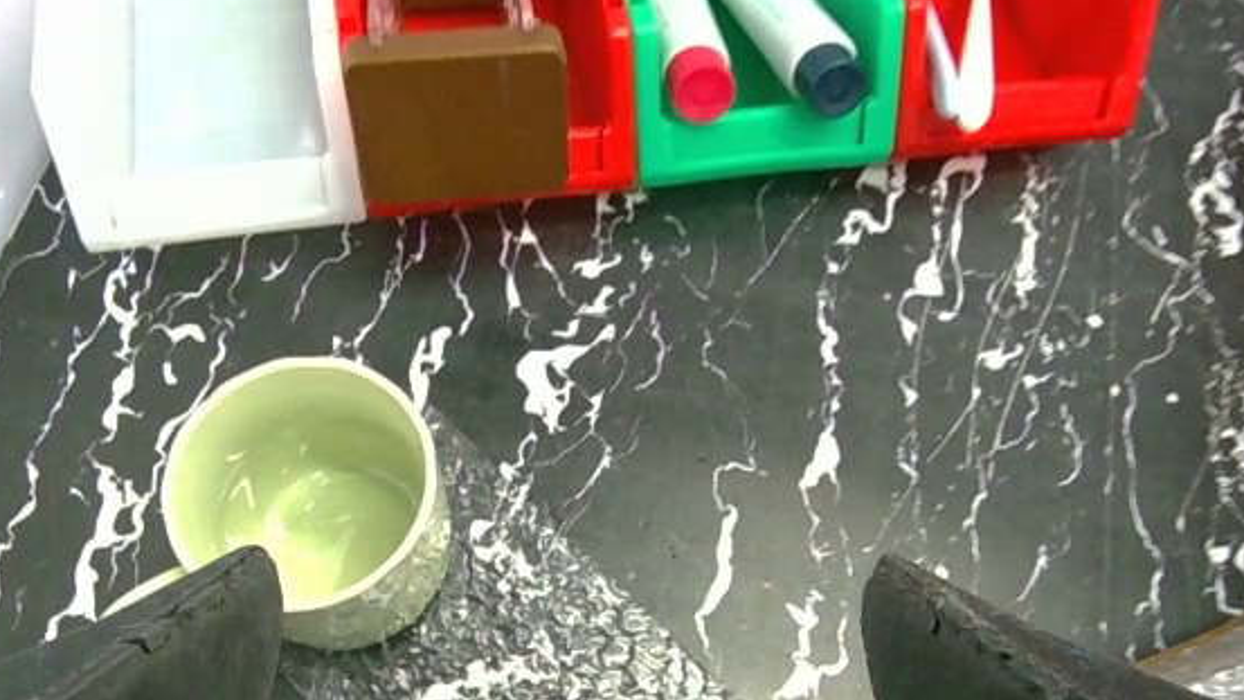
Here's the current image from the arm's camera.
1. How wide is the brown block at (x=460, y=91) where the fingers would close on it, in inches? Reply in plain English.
The brown block at (x=460, y=91): about 3.0 inches.
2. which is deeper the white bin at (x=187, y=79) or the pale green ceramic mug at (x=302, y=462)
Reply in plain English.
The white bin is deeper.
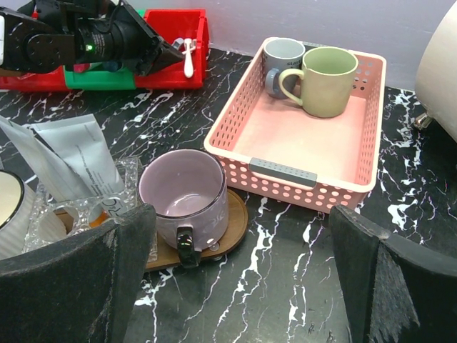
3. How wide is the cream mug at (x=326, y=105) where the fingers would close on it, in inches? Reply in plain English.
The cream mug at (x=326, y=105): about 4.5 inches.
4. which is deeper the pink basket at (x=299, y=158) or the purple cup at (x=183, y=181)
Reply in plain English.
The pink basket is deeper.
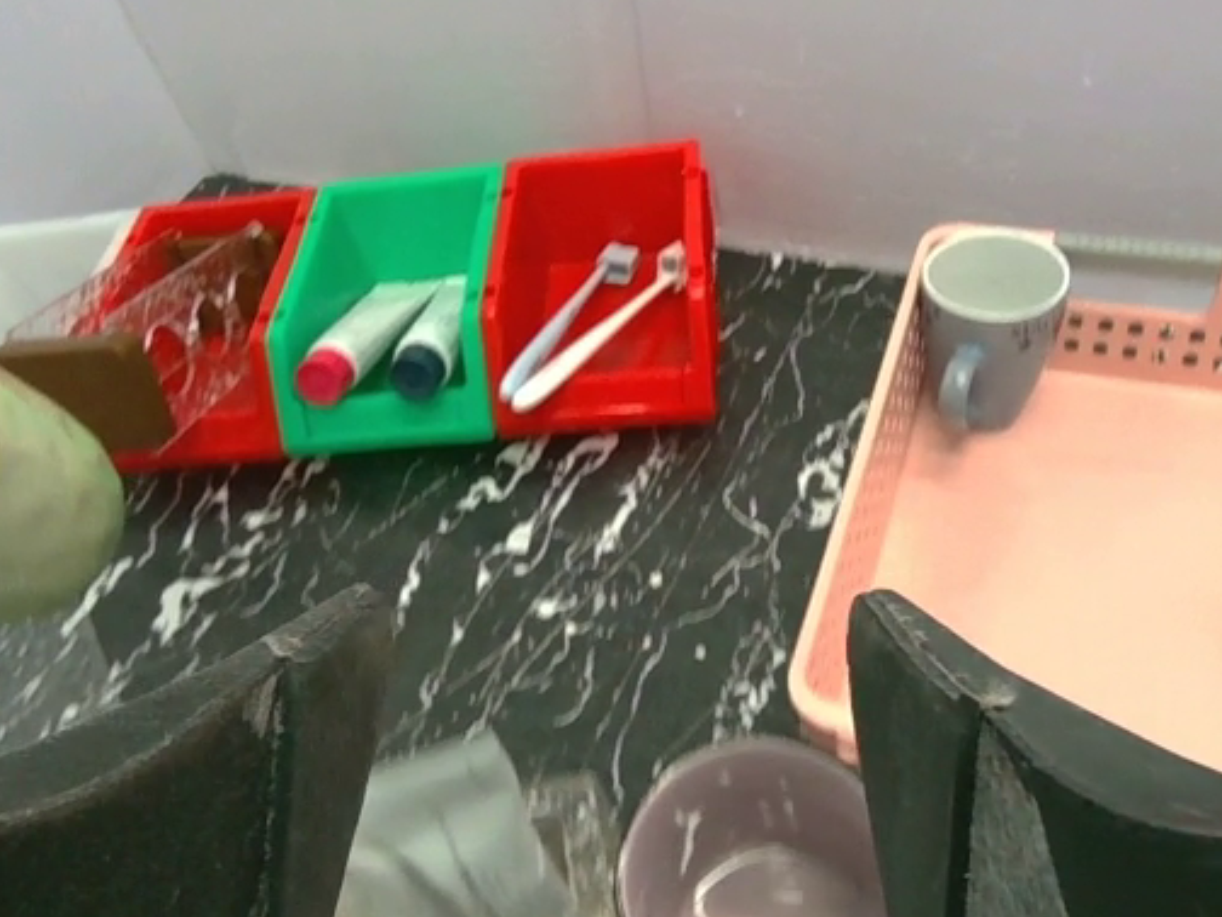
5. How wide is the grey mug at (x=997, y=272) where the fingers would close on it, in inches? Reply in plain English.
The grey mug at (x=997, y=272): about 2.4 inches.
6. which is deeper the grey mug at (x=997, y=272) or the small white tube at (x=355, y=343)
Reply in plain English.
The small white tube is deeper.
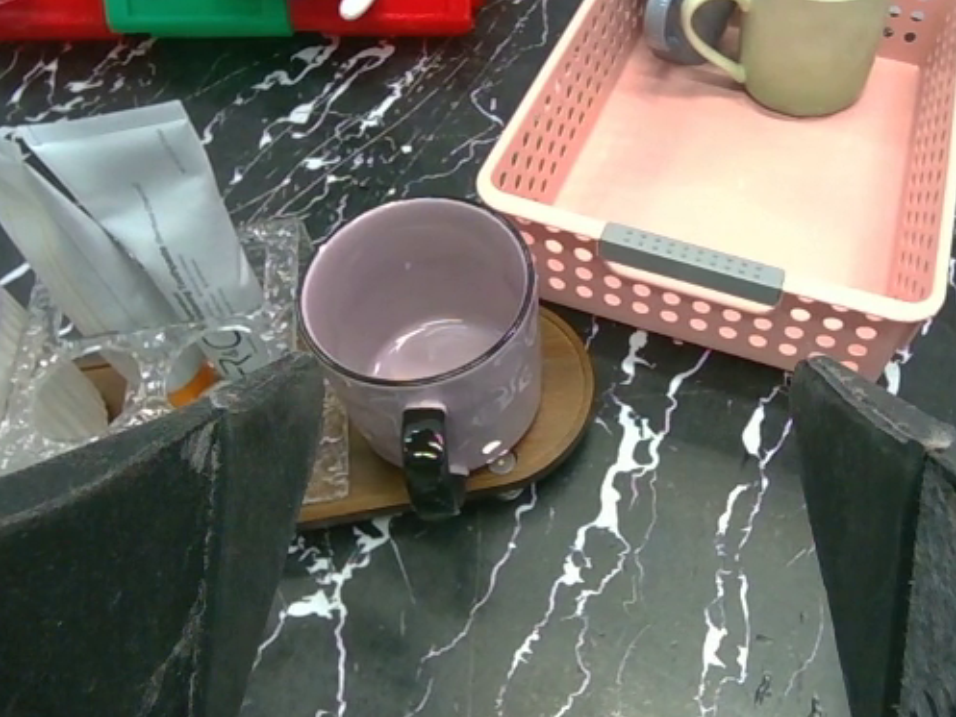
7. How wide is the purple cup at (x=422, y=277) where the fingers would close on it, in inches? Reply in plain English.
The purple cup at (x=422, y=277): about 3.1 inches.
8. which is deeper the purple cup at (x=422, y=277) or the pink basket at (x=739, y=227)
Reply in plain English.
The pink basket is deeper.
